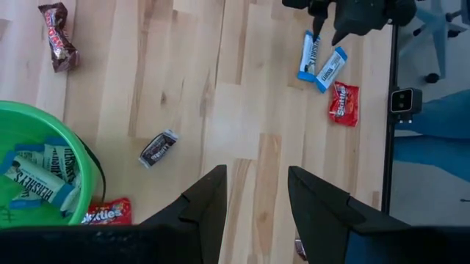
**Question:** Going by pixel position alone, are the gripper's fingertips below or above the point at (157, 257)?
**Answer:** above

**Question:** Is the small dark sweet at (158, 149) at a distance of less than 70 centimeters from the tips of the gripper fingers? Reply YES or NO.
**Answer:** YES

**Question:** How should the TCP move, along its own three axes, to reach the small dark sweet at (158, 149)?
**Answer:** left: 13.4 centimeters / down: 9.3 centimeters / forward: 24.3 centimeters

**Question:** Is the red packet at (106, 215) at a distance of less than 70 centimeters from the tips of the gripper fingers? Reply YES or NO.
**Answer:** YES

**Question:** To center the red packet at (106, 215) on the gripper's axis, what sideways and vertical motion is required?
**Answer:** left: 20.7 centimeters / down: 18.1 centimeters

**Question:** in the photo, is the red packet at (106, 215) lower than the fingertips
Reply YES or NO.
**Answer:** YES

